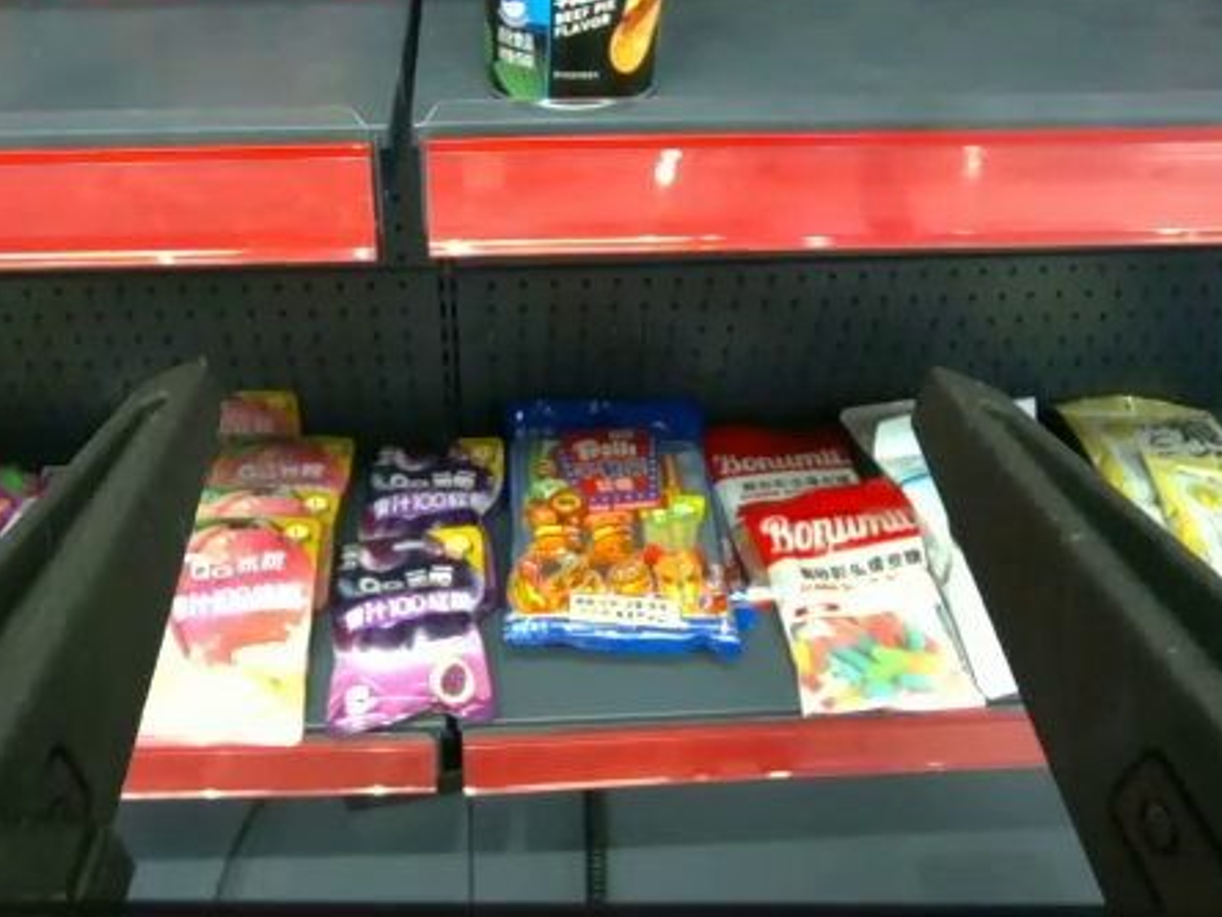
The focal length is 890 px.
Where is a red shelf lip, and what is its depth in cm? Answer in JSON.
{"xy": [1041, 188], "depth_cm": 31.3}
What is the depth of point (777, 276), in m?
0.70
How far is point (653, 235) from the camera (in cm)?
31.2
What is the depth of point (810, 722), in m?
0.59
